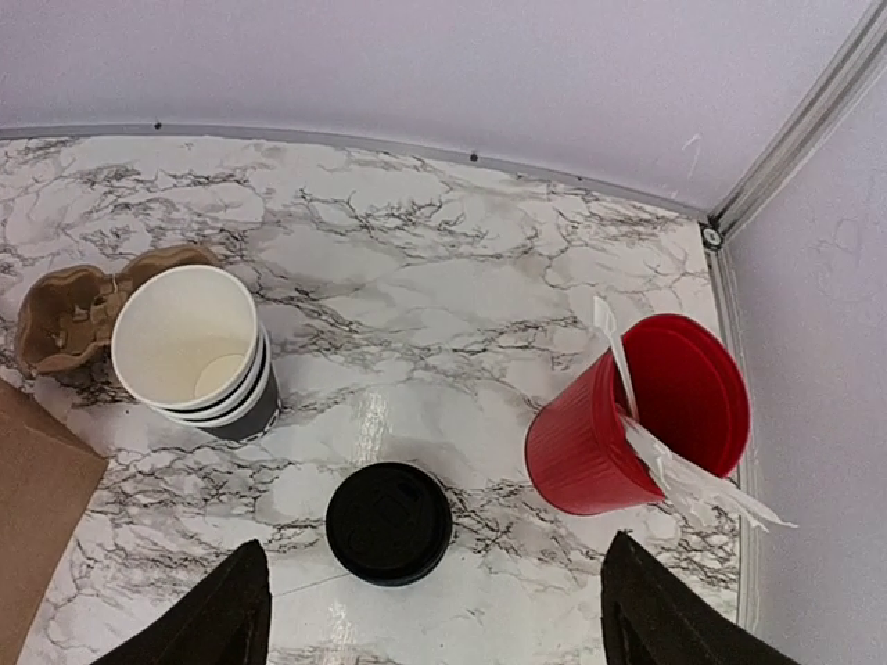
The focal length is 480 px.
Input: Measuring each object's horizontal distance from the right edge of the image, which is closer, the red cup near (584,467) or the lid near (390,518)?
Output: the red cup
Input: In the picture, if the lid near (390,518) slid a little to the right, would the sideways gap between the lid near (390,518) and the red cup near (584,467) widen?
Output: no
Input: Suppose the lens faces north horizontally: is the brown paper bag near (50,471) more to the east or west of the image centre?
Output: west
